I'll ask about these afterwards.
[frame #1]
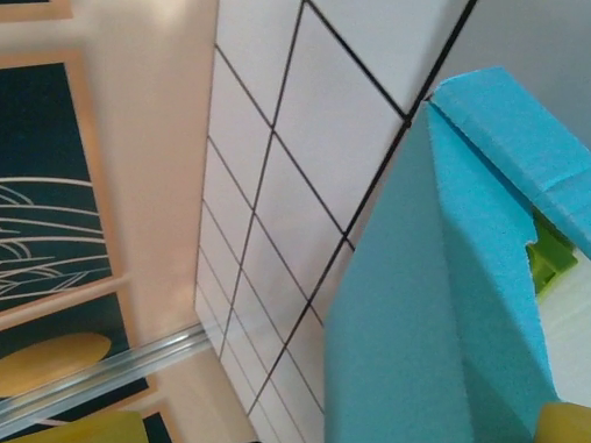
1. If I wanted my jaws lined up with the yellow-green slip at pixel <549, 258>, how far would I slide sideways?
right by 78 mm
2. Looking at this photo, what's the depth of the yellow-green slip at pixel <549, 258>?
167 mm
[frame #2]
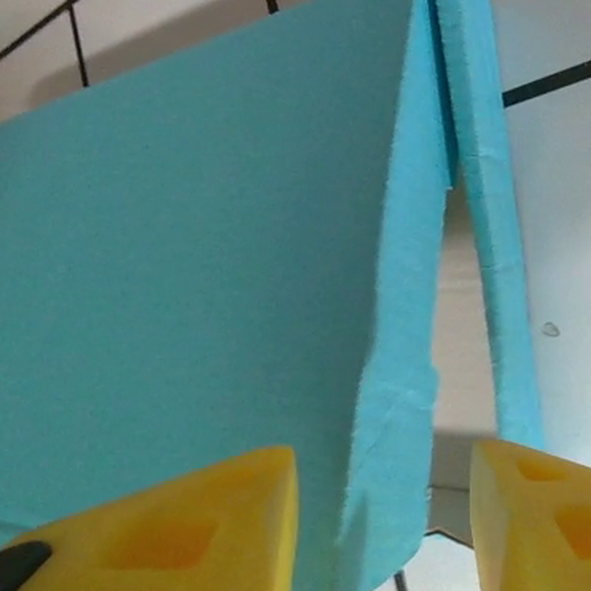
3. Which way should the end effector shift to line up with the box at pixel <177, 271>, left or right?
left
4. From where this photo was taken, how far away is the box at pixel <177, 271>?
147 mm
